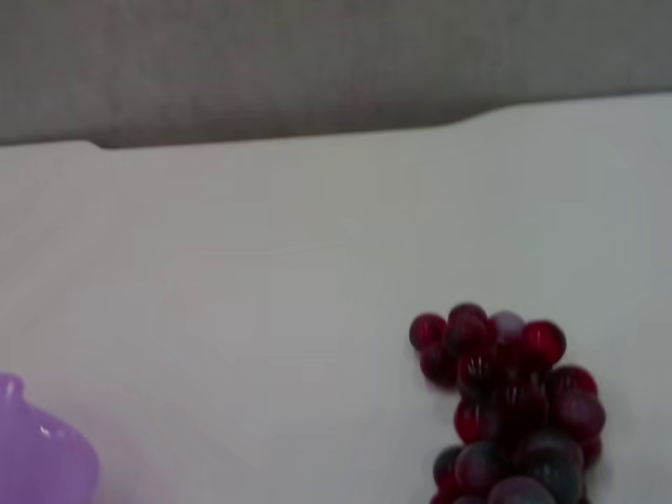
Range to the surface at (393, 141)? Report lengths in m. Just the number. 0.502
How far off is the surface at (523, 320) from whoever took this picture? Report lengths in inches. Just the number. 12.4
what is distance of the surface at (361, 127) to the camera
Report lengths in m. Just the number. 0.555
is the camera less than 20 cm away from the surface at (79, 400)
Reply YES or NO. NO.
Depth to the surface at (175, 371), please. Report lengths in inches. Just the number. 13.6
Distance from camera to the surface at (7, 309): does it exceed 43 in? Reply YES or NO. NO.
